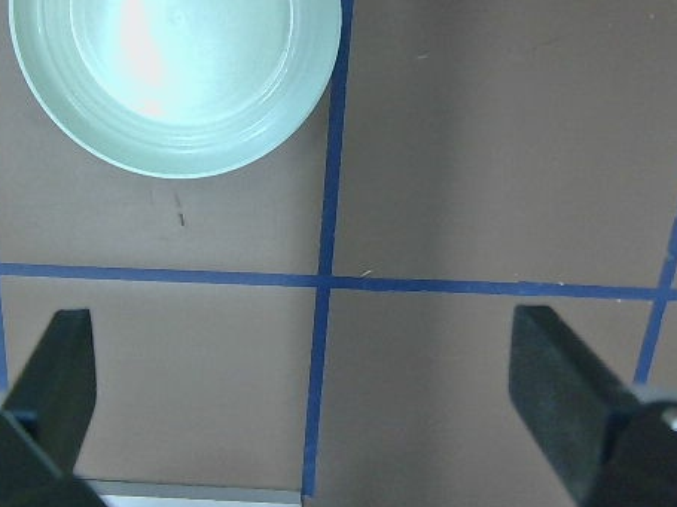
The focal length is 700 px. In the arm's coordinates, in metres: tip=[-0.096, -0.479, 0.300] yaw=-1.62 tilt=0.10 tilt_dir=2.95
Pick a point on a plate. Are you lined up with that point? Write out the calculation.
Plate: pixel (174, 6)
Where the gripper would land: (286, 75)
Error right in the picture: about -0.068 m
Error up in the picture: about 0.042 m
Picture right, in the arm's axes = (cos(yaw), sin(yaw)) = (cos(-1.62), sin(-1.62)) = (-0.049, -0.999)
Picture up, in the arm's axes = (-sin(yaw), cos(yaw)) = (0.999, -0.049)
Move = error right * picture right + error up * picture up = -0.068 * (-0.049, -0.999) + 0.042 * (0.999, -0.049) = (0.045, 0.066) m
Target = tip + move = (-0.096, -0.479) + (0.045, 0.066) = (-0.051, -0.413) m
Length of the move = sqrt(0.045^2 + 0.066^2) = 0.080 m
Lined up (within 0.02 m)? 0.080 >= 0.02, so no
